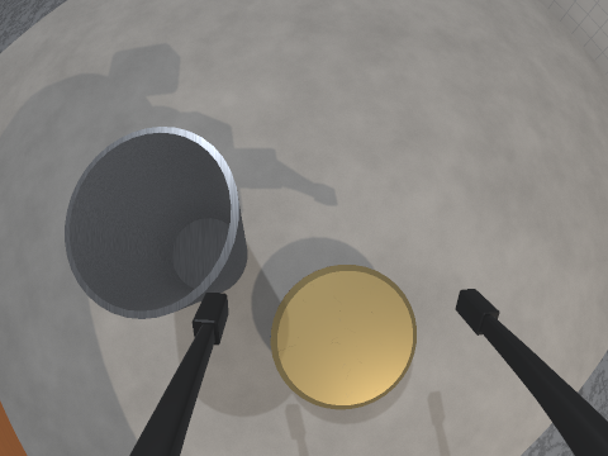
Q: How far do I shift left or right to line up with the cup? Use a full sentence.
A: Seen from the wrist camera, the cup is offset from the fingertips by 10.3 cm to the left.
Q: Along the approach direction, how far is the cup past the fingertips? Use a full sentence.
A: Along the gripper's pointing direction, the cup lies ahead of the fingertips by 8.2 cm.
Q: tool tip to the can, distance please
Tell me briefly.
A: Straight-line range from the fingertips to the can: 6.7 cm.
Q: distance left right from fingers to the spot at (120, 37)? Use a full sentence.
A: I need to move sideways to line up with the spot at (120, 37), and the move is 20.1 cm to the left.
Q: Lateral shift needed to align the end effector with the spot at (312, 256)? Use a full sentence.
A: The side offset from the fingertips to the spot at (312, 256) works out to 0.5 cm to the left.
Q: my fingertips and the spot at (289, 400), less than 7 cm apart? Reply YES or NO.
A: NO.
